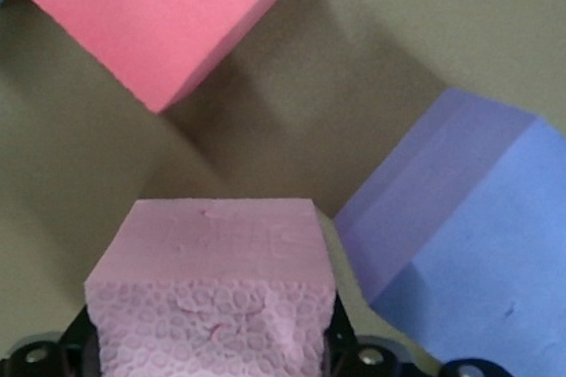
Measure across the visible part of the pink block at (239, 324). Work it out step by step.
True size: about 5.4 cm
Edge pixels: (95, 324), (328, 324)
Apparent size = 328 - 95 = 233 px
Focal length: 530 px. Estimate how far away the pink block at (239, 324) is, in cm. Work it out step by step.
Depth = focal length * true size / apparent size = 530 * 5.4 / 233 = 12.3 cm
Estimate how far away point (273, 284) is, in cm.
12.0
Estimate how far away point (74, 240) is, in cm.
18.6
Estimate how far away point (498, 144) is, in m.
0.13
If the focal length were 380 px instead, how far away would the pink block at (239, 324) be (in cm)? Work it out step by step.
Depth = focal length * true size / apparent size = 380 * 5.4 / 233 = 8.8 cm
